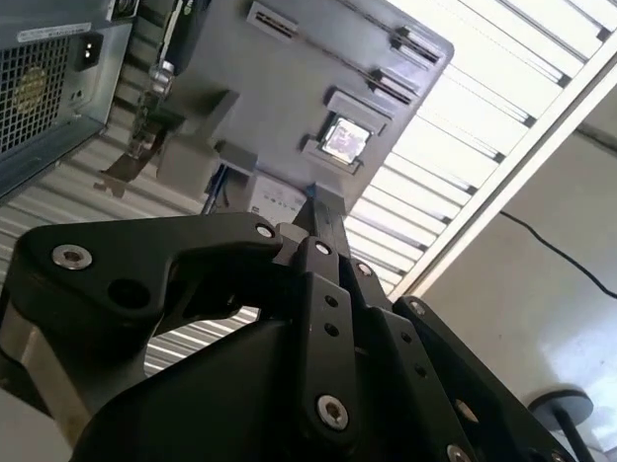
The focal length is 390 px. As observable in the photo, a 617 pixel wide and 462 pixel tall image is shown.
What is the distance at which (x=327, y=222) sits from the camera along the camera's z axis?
0.146 m

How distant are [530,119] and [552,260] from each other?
0.934 m

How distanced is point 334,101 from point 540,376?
1.835 metres

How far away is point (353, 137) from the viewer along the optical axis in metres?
0.339

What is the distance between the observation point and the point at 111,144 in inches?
14.31

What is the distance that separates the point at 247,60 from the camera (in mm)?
315

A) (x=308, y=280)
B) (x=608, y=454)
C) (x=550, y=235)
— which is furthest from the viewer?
(x=608, y=454)

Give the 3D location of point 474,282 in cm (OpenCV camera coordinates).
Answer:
(48.3, 15.1, 113.9)

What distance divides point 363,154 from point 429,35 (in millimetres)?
108

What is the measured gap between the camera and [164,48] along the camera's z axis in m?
0.245

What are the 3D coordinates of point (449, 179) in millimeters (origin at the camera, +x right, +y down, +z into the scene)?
(138, -51, 384)

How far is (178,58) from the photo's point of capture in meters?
0.255

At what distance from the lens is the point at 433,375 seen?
82mm

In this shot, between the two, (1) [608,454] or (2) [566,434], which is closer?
(2) [566,434]

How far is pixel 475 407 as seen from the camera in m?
0.090

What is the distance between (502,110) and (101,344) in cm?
37.1

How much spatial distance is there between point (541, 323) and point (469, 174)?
1.237 metres

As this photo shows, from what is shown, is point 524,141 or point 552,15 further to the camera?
point 524,141

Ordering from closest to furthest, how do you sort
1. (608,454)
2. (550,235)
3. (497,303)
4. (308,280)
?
(308,280) < (550,235) < (497,303) < (608,454)

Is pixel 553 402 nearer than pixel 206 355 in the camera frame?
No

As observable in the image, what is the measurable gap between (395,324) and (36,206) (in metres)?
0.433

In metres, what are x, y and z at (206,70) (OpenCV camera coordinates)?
(-0.084, -0.132, 0.320)

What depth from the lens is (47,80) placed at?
9.94 inches
